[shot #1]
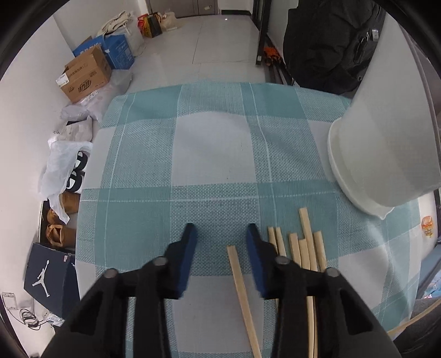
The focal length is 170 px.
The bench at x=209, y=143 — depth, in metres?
approx. 0.146 metres
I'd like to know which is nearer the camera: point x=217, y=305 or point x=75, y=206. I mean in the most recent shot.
point x=217, y=305
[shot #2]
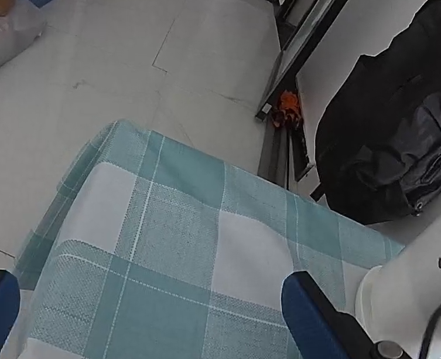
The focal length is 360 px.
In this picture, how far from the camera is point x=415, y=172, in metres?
approx. 0.508 metres
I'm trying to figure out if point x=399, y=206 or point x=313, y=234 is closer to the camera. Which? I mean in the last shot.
point x=313, y=234
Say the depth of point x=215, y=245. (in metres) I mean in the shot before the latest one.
approx. 0.120 metres
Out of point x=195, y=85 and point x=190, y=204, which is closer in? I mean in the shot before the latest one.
point x=190, y=204
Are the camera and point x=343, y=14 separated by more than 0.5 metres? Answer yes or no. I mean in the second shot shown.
yes
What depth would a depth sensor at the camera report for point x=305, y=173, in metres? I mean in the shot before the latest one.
approx. 0.136 metres
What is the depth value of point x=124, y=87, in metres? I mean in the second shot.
approx. 1.002 metres
